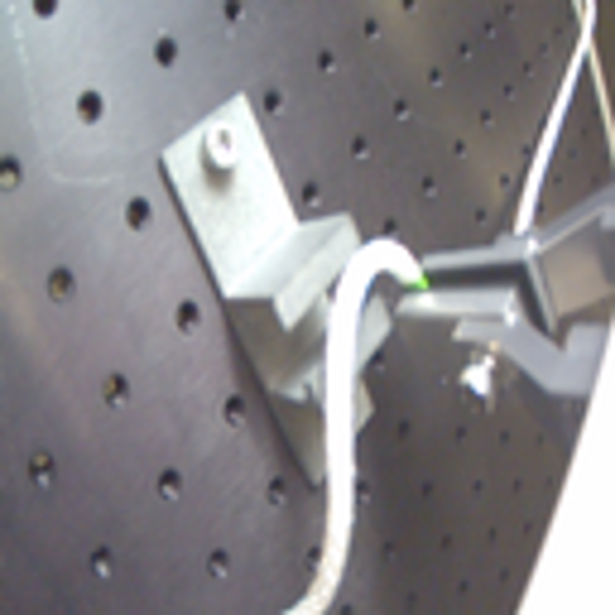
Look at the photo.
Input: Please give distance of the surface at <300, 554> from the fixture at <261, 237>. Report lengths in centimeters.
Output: Approximately 7.5 cm
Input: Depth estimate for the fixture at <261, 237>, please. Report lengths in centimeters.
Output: Approximately 14.0 cm
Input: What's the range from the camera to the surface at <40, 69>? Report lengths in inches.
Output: Approximately 4.2 in
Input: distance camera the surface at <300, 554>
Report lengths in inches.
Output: Approximately 6.0 in
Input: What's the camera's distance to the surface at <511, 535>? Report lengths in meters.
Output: Approximately 0.226 m
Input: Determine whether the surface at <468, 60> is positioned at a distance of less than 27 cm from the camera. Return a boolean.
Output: True
